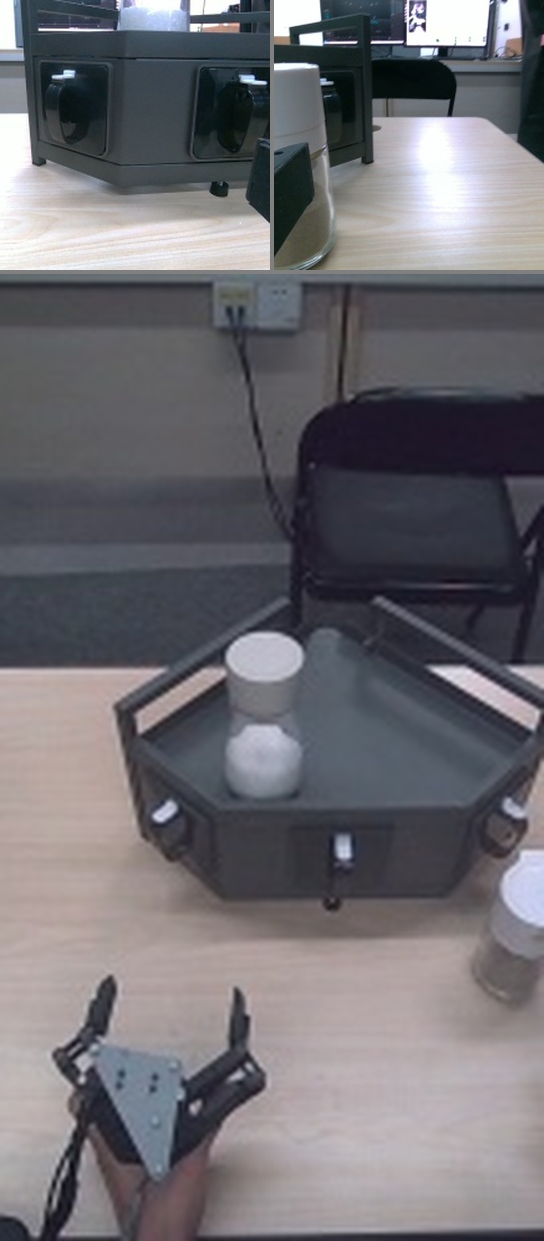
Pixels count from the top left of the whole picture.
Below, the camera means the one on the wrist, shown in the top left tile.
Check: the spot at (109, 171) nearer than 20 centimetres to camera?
no

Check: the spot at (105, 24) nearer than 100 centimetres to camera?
no

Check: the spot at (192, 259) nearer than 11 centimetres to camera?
no

